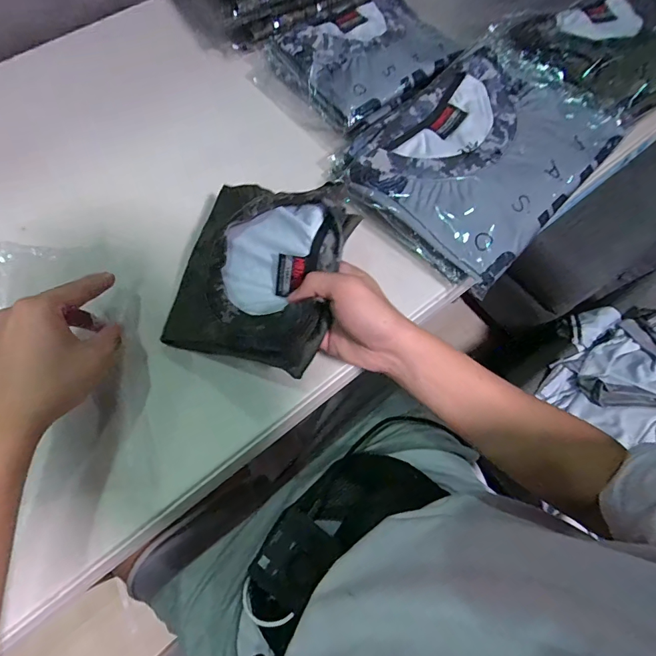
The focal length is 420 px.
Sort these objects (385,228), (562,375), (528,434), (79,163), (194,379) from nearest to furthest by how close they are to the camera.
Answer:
(528,434)
(194,379)
(385,228)
(79,163)
(562,375)

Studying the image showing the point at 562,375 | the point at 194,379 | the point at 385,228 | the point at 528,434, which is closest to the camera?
the point at 528,434

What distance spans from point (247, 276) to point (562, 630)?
1.077 ft

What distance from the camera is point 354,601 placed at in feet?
1.121

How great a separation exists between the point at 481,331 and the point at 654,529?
1.012m

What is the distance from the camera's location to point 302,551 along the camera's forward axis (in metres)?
0.435

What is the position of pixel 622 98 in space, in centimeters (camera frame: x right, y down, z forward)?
(32.2, -25.1, 45.6)

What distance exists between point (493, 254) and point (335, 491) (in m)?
0.322

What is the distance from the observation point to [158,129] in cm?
51.1

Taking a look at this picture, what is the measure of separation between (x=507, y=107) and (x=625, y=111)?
0.128 m

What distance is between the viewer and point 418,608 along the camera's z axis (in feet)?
0.964

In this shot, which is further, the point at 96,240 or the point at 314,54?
the point at 314,54

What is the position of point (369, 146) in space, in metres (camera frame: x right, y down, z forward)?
(0.046, -0.203, 0.466)

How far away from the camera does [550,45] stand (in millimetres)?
490

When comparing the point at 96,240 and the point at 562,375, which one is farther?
the point at 562,375

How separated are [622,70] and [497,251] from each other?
25.5 centimetres

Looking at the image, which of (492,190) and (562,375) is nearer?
(492,190)

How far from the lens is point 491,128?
44.9 centimetres

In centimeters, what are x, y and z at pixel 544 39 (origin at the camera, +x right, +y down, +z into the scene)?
(25.6, -34.1, 49.3)

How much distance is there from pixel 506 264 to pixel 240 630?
1.664 ft

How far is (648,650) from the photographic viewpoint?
0.610 feet

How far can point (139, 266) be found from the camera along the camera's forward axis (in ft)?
1.479

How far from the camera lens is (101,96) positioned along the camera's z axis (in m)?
0.501
